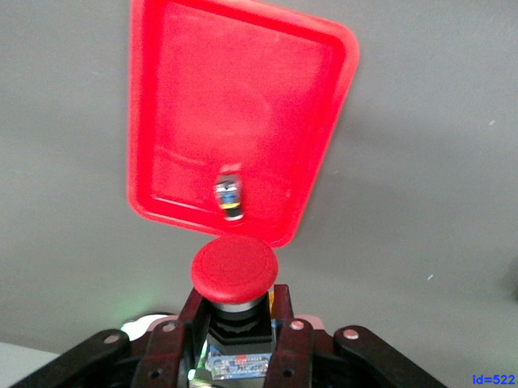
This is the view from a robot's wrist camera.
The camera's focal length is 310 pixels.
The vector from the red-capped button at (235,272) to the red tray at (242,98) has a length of 13.1 in.
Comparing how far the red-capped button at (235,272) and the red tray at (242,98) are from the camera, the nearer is the red-capped button.
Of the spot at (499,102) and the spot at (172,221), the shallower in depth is the spot at (499,102).
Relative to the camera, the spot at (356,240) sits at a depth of 20.7 in.
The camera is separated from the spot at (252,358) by 6.0 in.
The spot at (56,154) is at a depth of 19.2 in.
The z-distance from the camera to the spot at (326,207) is 19.6 in.
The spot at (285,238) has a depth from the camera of 19.9 in.
